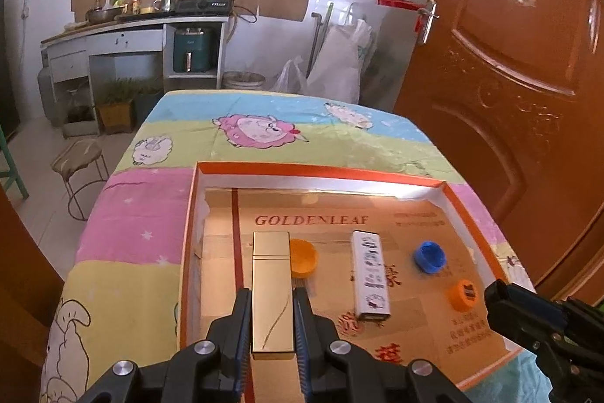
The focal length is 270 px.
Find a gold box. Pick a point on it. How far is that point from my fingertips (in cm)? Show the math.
Where the fingertips would meet: pixel (273, 296), depth: about 13.1 cm
Gold box: pixel (272, 290), depth: about 11.6 cm
Forward = object depth - fingertip depth = 11.6 - 13.1 = -1.5 cm
Right of the fingertips: about 0.0 cm
Down from the fingertips: about -0.6 cm
Straight-line distance = sqrt(forward^2 + right^2 + down^2) = sqrt((-1.5)^2 + 0.0^2 + (-0.6)^2) = 1.6 cm
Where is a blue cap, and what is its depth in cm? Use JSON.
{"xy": [429, 257], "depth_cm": 21.8}
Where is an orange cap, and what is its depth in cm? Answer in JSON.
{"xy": [464, 294], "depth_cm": 19.4}
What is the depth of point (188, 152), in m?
0.30
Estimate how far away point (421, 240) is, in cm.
24.8
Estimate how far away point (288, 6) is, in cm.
140.1
